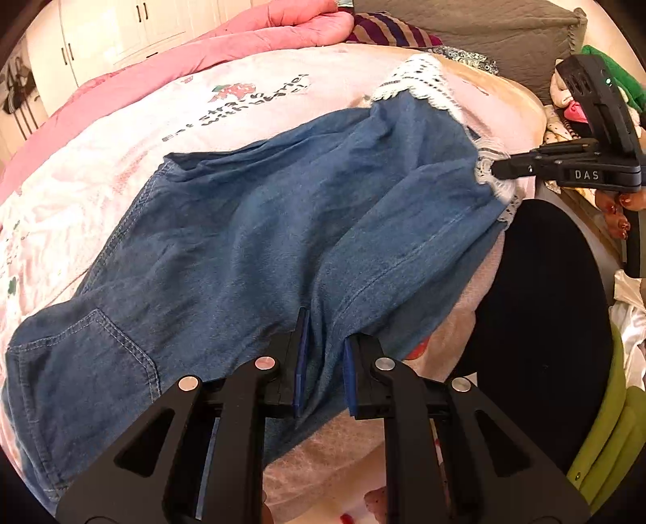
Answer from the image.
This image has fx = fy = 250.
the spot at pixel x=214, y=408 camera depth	6.0 cm
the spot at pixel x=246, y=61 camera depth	47.5 cm
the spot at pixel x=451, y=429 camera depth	5.1 cm
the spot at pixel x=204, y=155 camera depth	16.4 cm
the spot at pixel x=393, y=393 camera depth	6.2 cm
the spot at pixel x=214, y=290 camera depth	12.5 cm
